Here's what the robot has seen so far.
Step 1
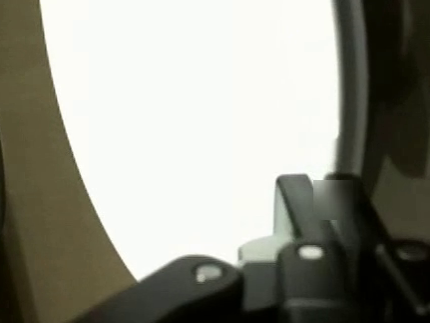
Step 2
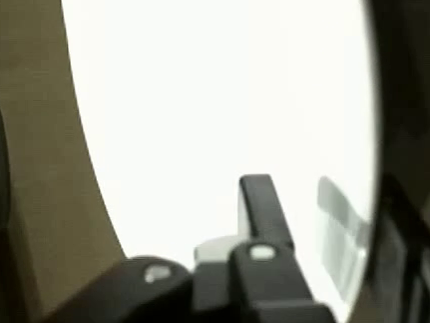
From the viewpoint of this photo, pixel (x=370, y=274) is 15.9 centimetres away.
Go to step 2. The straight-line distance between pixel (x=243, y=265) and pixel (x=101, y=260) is 32.7 centimetres.
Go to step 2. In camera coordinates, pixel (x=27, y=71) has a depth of 48.7 centimetres.
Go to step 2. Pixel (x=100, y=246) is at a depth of 43.6 centimetres.
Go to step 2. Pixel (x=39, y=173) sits 52.2 centimetres from the camera.
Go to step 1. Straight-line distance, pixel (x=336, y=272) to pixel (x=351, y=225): 2.4 centimetres.
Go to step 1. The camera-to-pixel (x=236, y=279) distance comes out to 12.2 centimetres.
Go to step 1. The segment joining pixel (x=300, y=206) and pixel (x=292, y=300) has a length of 4.3 centimetres.
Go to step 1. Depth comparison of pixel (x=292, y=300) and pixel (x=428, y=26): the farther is pixel (x=428, y=26).
